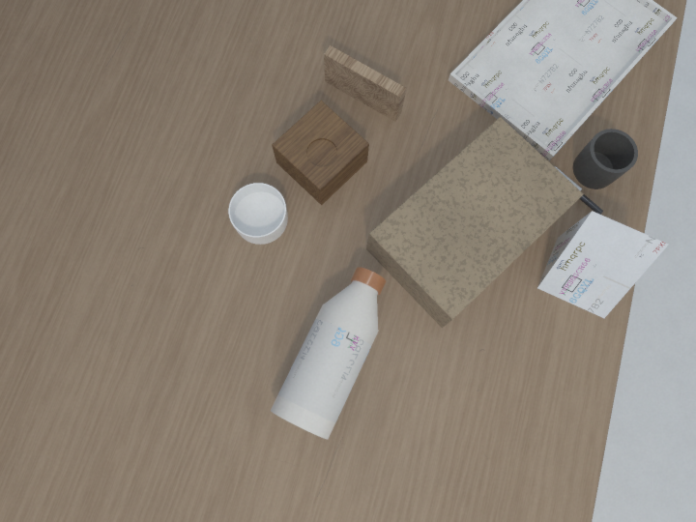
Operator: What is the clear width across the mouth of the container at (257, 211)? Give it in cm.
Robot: About 5 cm.
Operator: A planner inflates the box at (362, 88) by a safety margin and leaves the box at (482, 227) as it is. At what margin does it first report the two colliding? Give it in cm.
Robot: About 8 cm.
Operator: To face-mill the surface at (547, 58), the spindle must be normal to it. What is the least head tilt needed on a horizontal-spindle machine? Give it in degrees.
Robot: About 90 deg.
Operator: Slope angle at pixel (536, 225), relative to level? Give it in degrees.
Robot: About 0 deg.
